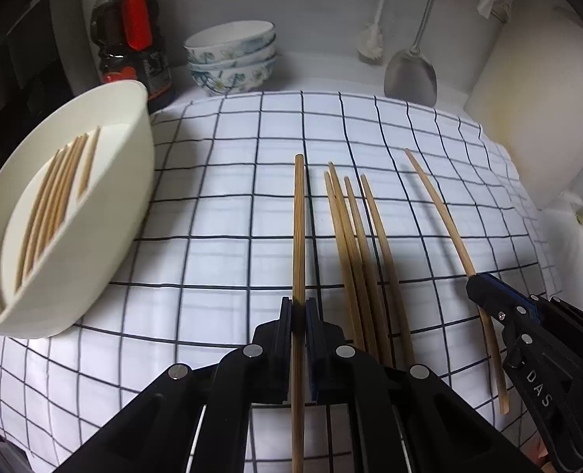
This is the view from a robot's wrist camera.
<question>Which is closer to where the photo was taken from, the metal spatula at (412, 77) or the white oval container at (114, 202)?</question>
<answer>the white oval container</answer>
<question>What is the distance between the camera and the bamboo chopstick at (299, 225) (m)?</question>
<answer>0.174 m</answer>
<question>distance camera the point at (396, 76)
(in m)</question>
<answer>0.258 m</answer>
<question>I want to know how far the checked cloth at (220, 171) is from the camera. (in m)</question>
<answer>0.211 m</answer>
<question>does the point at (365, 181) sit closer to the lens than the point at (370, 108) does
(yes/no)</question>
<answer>yes</answer>
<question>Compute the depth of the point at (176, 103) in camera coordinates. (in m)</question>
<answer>0.285 m</answer>
